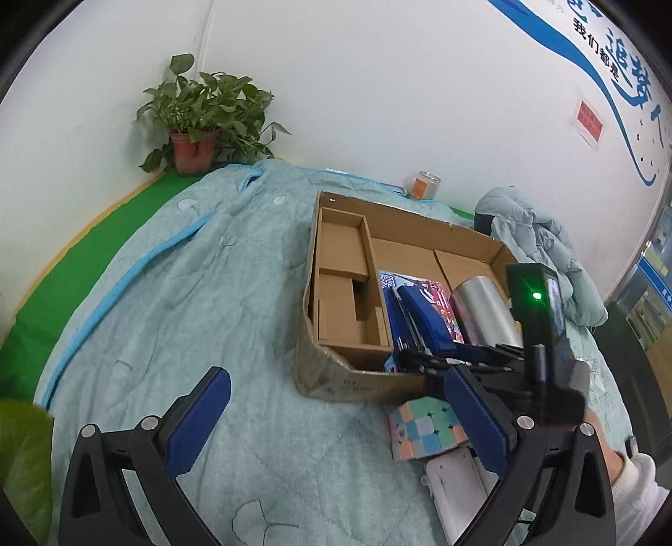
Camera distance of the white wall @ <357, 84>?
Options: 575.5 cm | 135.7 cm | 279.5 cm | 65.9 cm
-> 65.9 cm
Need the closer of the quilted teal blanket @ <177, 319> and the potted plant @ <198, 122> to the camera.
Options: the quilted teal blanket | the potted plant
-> the quilted teal blanket
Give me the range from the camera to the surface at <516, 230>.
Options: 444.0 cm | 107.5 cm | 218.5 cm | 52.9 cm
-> 52.9 cm
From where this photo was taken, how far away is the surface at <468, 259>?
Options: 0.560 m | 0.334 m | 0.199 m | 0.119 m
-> 0.560 m
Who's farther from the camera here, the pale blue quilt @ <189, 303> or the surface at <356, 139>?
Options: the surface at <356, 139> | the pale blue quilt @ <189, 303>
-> the surface at <356, 139>
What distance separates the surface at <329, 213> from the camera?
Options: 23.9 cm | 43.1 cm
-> 43.1 cm
